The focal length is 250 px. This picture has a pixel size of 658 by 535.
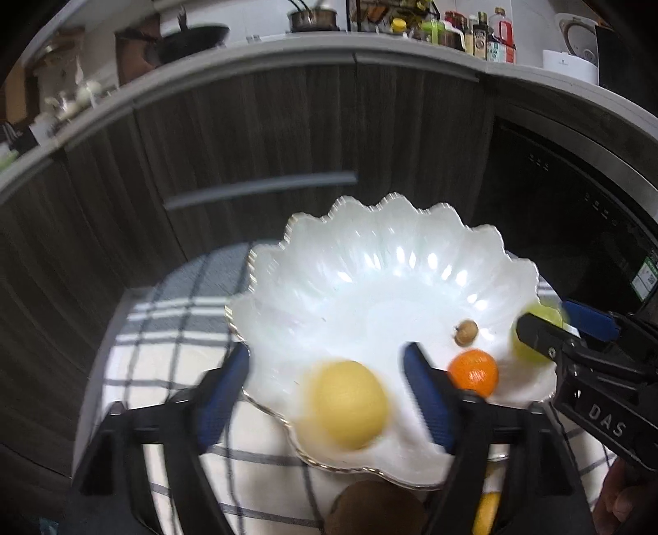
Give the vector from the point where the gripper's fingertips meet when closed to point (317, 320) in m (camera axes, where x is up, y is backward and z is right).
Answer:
(-0.005, -0.112, -0.008)

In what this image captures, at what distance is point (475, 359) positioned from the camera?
0.16 m

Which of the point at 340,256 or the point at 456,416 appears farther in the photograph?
the point at 340,256

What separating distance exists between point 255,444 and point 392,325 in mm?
167

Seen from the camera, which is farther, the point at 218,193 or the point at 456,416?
the point at 218,193

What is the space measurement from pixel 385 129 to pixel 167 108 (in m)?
0.58

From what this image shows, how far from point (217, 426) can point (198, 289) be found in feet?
0.84

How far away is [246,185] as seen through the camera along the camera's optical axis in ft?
2.13

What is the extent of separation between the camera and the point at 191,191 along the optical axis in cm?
63.5

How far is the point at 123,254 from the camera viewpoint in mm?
738

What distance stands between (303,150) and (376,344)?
21.90 inches

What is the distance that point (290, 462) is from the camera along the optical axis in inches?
6.17

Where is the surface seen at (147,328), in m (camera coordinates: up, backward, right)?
(-0.059, -0.248, -0.218)

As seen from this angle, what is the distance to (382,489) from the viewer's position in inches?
4.33

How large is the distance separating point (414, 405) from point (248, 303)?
0.524ft

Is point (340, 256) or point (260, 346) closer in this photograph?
point (260, 346)

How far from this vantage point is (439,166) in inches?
25.40

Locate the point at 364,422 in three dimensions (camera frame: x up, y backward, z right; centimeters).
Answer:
(-8.9, -13.8, 2.4)

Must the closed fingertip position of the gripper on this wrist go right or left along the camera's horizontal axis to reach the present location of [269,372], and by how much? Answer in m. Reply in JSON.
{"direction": "left", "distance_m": 0.041}

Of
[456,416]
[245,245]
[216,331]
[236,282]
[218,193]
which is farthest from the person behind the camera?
[218,193]

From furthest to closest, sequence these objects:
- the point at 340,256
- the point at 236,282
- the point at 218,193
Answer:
the point at 218,193
the point at 236,282
the point at 340,256

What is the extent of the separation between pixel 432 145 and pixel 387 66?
0.853 ft

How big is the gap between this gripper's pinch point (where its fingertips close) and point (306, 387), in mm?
79

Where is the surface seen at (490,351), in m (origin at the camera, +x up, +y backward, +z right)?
(-0.070, -0.201, 0.159)

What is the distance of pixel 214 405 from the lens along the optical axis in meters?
0.07

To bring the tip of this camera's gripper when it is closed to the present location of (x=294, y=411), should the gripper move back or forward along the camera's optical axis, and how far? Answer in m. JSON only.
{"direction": "forward", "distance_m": 0.021}

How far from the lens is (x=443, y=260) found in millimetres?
271
